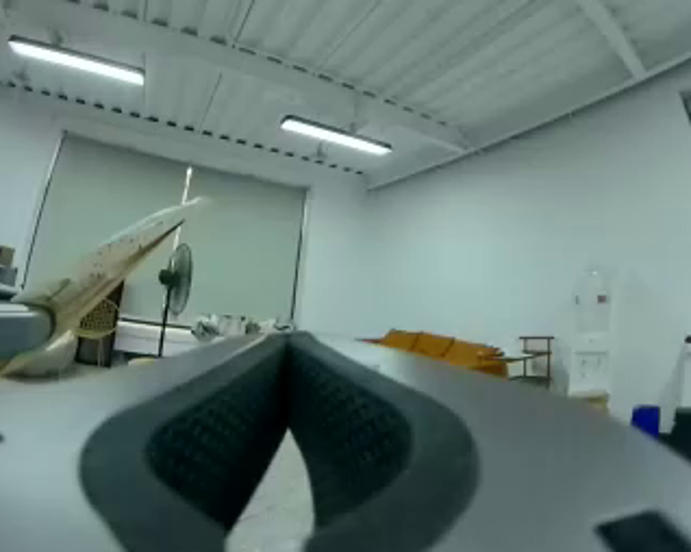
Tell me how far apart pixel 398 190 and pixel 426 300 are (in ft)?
5.528

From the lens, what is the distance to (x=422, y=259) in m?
4.446

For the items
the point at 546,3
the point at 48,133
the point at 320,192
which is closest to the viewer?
the point at 546,3

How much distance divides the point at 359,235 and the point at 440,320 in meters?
1.906

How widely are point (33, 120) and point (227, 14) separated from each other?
3.442 m

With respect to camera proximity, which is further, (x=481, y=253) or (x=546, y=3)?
(x=481, y=253)

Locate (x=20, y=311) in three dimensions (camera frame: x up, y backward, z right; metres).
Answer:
(-0.035, -0.139, -0.179)

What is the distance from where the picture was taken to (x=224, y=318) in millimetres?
4262

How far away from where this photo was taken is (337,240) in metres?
5.147

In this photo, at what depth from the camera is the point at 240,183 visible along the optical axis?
14.440 ft

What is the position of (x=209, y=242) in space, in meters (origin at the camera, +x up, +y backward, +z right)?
(0.397, -4.239, -1.837)

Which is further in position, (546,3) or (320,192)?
(320,192)

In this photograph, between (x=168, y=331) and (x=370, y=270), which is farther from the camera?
(x=370, y=270)

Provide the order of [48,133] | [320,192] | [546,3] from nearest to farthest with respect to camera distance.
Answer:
[546,3]
[48,133]
[320,192]

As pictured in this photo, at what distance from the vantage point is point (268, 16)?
1.765 metres

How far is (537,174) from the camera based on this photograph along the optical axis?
3105mm

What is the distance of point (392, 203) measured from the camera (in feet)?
16.347

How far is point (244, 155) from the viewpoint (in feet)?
14.073

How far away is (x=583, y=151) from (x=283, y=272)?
12.958ft

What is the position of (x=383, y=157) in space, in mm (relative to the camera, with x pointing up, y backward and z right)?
(1677, -4566, 592)

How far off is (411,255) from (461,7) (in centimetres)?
324.5

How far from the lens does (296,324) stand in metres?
4.848

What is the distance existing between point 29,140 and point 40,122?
0.286 meters
